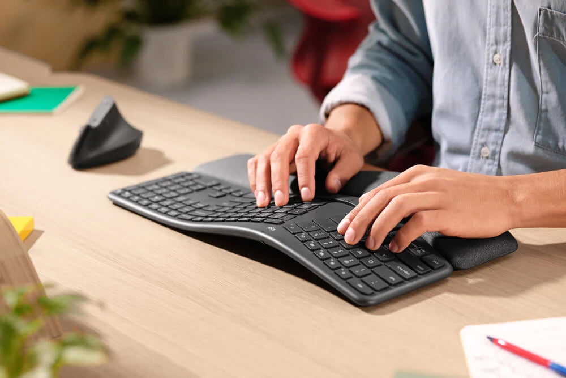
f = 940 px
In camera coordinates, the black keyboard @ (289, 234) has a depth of 98 cm.
